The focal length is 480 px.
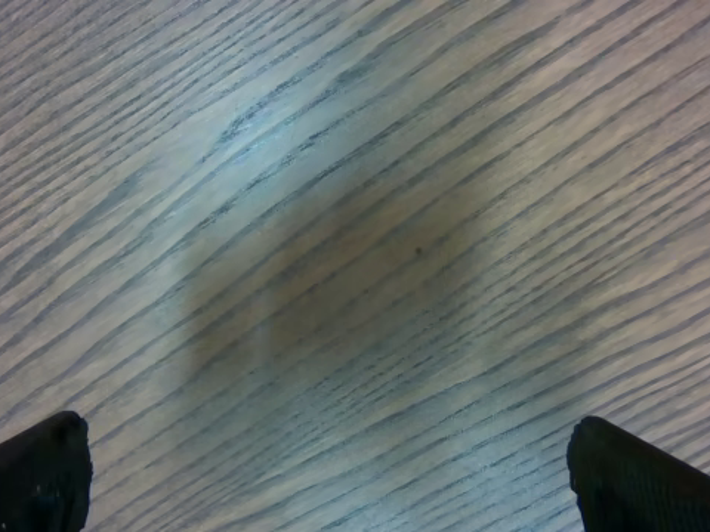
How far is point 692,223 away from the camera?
171mm

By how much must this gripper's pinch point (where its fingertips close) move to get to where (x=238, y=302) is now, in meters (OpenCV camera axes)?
(-0.038, -0.022, 0.074)

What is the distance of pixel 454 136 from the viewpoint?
0.162 meters

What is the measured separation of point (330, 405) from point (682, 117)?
0.158 m

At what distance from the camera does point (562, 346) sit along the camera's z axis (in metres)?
0.177

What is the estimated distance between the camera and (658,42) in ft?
0.525

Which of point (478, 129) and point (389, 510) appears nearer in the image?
point (478, 129)

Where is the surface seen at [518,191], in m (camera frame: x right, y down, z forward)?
(0.056, -0.026, 0.166)

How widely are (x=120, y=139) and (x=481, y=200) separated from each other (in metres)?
0.124

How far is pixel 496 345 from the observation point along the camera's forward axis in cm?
17.5

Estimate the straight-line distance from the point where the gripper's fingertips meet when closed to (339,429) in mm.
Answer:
88

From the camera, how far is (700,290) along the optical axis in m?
0.175

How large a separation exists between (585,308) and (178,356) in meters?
0.147

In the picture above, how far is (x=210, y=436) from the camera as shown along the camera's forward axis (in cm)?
17.7

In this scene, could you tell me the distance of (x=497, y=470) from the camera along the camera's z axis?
18.4 cm

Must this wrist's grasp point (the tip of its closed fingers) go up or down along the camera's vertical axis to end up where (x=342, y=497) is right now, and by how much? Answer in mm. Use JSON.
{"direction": "down", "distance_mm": 54}

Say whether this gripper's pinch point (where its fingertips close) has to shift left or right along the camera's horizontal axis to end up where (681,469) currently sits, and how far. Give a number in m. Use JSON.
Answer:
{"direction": "right", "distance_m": 0.052}

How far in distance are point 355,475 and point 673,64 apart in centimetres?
18.2

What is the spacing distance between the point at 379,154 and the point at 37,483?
0.128m

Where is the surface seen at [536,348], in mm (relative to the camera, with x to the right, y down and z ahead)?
(66, 30, 176)

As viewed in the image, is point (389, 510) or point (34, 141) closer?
point (34, 141)

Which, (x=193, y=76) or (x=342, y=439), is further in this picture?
(x=342, y=439)

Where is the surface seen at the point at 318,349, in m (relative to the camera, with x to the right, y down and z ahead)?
(-0.013, 0.030, 0.173)

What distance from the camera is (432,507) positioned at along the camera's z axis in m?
0.186

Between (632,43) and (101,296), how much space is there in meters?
0.200
